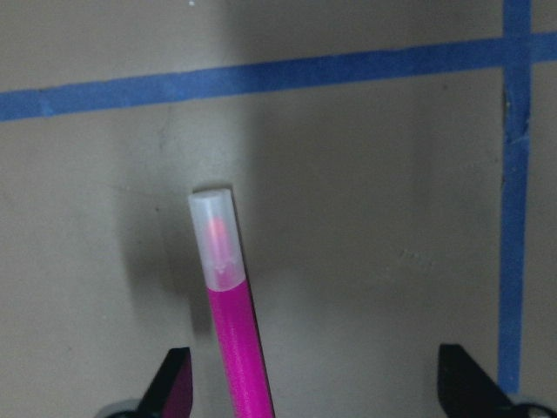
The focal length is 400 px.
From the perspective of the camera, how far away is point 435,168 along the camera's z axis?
0.512 feet

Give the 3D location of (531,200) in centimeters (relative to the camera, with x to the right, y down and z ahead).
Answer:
(10.0, -0.4, 16.1)

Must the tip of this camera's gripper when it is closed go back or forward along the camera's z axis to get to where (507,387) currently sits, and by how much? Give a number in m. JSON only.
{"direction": "forward", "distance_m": 0.022}

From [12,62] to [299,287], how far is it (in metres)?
0.14

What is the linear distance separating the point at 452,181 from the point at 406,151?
0.072ft

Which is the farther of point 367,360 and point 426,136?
point 367,360

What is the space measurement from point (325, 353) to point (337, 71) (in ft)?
0.38

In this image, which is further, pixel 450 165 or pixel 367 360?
pixel 367 360

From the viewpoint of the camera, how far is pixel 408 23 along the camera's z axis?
14.3 cm

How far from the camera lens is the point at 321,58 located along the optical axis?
0.475ft

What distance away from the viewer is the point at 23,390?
17.5cm

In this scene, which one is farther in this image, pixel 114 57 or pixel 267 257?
pixel 267 257

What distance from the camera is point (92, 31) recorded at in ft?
0.46

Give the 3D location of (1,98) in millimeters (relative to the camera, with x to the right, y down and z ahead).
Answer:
(-101, -40, 145)

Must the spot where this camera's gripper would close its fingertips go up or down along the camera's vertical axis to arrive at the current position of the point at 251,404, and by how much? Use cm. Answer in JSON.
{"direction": "down", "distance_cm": 2.4}

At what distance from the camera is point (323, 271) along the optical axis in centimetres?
16.5

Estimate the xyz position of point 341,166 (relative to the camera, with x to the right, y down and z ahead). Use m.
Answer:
(0.023, -0.017, 0.155)

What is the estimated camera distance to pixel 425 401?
183mm

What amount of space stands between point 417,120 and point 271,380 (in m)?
0.12

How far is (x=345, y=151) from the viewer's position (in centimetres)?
15.3

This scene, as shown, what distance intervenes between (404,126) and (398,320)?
0.266ft

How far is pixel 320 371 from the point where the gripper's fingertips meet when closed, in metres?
0.02

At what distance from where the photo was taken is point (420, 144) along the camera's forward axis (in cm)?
15.4

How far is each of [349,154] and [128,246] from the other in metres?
0.09

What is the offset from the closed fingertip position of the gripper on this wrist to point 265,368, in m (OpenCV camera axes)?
(-0.019, 0.012, 0.016)
